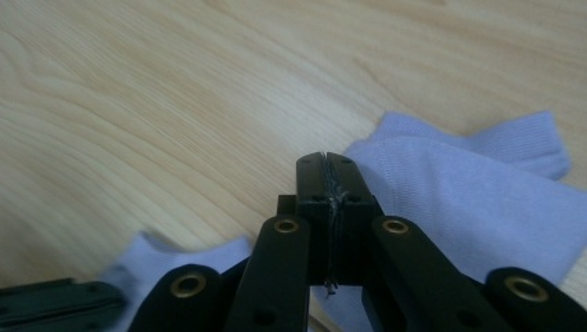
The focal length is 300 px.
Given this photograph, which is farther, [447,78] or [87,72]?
[87,72]

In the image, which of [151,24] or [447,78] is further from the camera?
[151,24]

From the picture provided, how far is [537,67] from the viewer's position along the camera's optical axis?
5.82 inches

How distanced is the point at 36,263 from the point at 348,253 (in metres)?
0.17

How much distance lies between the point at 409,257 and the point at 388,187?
0.174ft

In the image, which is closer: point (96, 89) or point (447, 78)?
point (447, 78)

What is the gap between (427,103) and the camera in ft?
0.49

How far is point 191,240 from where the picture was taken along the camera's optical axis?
0.14 meters

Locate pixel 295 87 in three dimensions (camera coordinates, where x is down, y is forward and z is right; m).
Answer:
(-0.043, 0.166, 0.001)

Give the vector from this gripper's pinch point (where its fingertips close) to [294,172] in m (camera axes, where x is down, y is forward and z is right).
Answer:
(-0.003, 0.036, -0.008)

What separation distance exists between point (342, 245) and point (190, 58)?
0.16m

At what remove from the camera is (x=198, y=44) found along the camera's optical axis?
189mm

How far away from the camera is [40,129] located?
18.6 cm

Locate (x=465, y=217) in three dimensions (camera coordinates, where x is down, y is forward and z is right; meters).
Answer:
(0.018, 0.103, 0.059)

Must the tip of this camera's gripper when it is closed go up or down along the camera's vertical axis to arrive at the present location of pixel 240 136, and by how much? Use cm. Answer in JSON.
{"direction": "up", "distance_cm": 2.2}

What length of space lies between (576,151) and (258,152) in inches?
5.69

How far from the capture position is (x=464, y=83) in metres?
0.15

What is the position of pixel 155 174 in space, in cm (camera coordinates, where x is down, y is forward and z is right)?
(0.5, 16.1, -7.4)

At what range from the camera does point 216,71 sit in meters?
0.18

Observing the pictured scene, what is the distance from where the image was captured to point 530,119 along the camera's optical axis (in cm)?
11.9

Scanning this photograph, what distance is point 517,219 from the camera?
9.8 centimetres

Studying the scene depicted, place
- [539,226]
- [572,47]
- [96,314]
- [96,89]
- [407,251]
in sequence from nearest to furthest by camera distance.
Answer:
[407,251] < [539,226] < [96,314] < [572,47] < [96,89]

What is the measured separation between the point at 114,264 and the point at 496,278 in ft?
0.51

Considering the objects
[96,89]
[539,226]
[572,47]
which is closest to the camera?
[539,226]

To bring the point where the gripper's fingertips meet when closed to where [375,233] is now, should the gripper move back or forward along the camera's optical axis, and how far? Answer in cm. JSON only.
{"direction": "back", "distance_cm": 4.3}

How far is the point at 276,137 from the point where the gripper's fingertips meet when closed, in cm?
5.2

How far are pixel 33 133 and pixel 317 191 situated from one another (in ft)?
0.65
